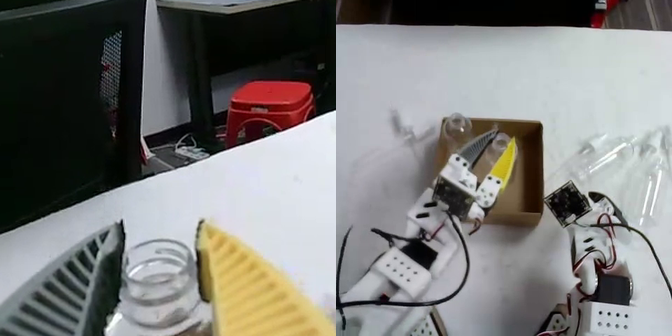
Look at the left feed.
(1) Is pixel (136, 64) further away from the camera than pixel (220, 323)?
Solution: Yes
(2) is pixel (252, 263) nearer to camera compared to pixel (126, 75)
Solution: Yes
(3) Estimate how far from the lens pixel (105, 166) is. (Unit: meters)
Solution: 0.693 metres
